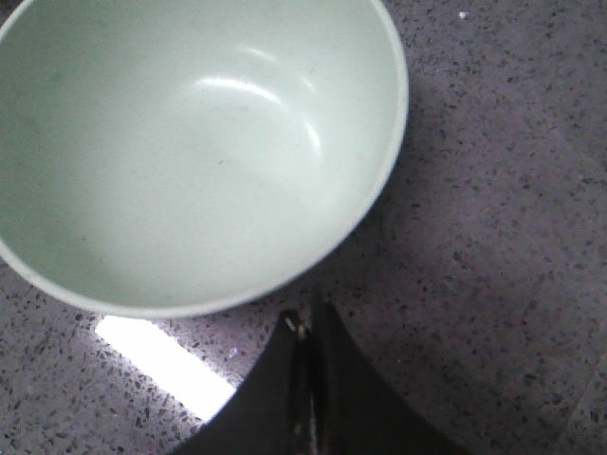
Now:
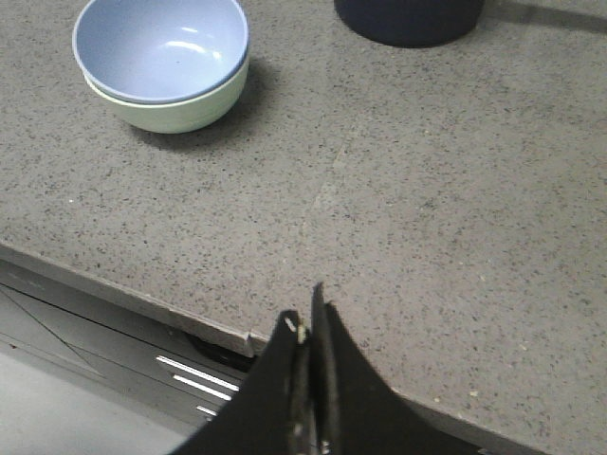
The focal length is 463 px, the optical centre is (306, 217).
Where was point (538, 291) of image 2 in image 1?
out of view
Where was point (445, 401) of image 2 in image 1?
out of view
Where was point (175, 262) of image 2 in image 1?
out of view
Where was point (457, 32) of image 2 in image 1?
out of view
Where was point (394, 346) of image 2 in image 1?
out of view
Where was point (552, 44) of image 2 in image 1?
out of view
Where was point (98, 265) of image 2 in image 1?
out of view
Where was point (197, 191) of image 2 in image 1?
out of view
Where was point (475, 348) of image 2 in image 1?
out of view
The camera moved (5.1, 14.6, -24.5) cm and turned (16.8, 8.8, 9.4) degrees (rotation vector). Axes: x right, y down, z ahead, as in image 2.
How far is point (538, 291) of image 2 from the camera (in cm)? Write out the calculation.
Match in image 1: out of view, so can't triangulate
Depth by eye ≈ 30.6 cm
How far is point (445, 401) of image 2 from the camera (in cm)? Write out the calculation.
Match in image 1: out of view, so can't triangulate
Depth by eye ≈ 26.8 cm
